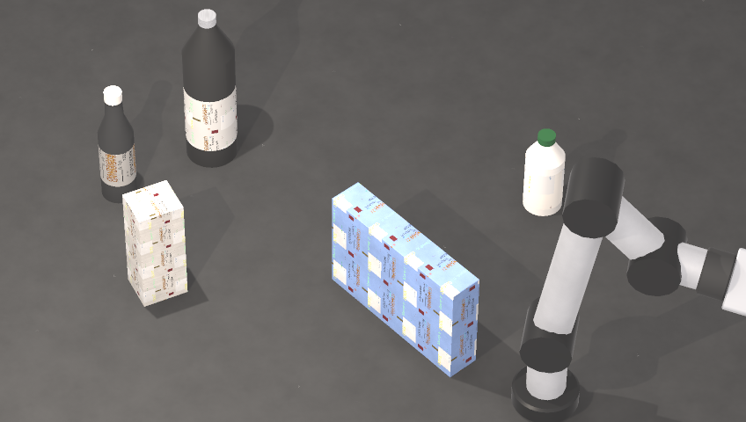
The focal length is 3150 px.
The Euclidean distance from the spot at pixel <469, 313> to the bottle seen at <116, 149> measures 0.68 meters.
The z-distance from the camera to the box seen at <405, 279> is 5.00 meters.
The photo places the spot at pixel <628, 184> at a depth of 5.35 meters.
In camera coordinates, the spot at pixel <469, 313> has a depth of 4.97 meters.
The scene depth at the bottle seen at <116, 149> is 5.22 meters.
